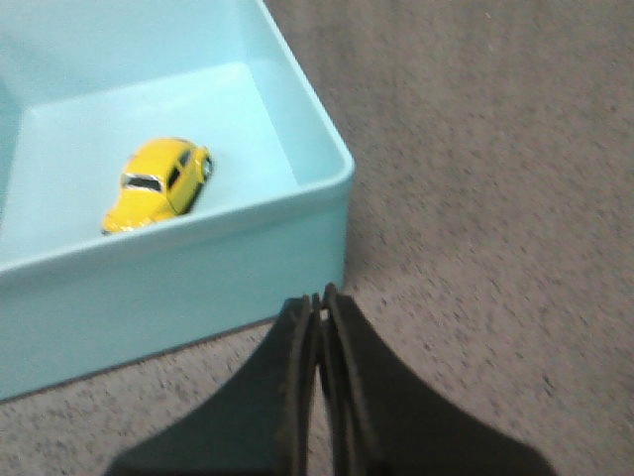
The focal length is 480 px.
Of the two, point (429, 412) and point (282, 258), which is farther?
point (282, 258)

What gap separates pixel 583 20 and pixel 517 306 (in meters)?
0.383

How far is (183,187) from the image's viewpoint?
1.140 ft

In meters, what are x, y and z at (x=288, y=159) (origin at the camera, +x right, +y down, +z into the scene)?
(-0.023, -0.045, 0.384)

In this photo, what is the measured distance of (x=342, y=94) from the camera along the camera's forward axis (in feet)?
1.495

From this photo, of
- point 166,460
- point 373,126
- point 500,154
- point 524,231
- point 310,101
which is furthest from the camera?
point 373,126

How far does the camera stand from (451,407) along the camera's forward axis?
0.072 metres

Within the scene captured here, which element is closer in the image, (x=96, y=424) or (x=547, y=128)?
(x=96, y=424)

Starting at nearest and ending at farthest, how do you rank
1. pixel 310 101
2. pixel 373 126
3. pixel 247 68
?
pixel 310 101 → pixel 373 126 → pixel 247 68

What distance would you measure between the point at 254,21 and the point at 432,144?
17.3 centimetres

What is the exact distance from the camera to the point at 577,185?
348 mm

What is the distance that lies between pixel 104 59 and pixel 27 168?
0.408 feet

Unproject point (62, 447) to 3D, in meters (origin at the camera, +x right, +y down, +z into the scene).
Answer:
(-0.131, 0.119, 0.251)

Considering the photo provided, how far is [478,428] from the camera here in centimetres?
6.6

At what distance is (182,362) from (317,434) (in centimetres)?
8.8

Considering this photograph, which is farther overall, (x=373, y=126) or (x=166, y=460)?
(x=373, y=126)

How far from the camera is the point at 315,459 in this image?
235 millimetres

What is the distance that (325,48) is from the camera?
519 millimetres

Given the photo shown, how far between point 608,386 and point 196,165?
29.3 cm

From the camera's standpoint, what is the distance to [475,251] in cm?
31.5

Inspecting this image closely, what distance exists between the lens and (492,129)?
40.1 cm

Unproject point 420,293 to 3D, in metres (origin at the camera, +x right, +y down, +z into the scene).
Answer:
(0.063, 0.047, 0.297)

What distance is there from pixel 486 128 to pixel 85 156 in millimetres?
337
